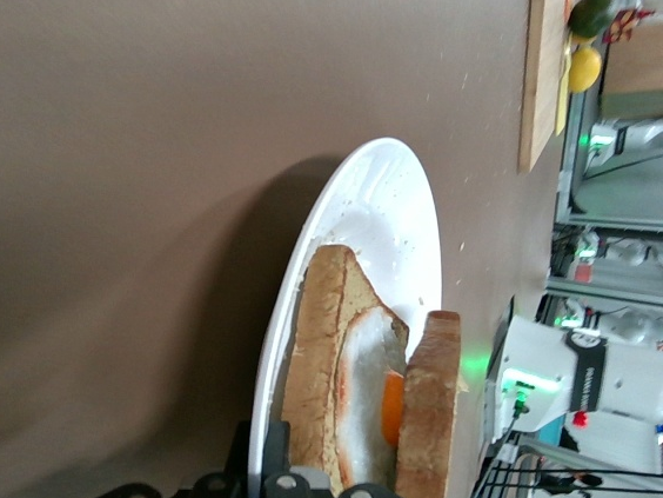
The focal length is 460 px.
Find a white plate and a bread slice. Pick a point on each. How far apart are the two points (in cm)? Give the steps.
White plate: at (374, 208), depth ≈ 22.0 cm
Bread slice: at (423, 456), depth ≈ 16.5 cm
Gap across the image ≈ 9.8 cm
Depth gap = 22.0 - 16.5 = 5.5 cm
Total distance = sqrt(gap across the image^2 + depth gap^2) = sqrt(9.8^2 + 5.5^2) = 11.2 cm
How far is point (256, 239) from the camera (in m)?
0.186
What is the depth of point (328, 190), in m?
0.157
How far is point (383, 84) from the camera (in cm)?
26.2
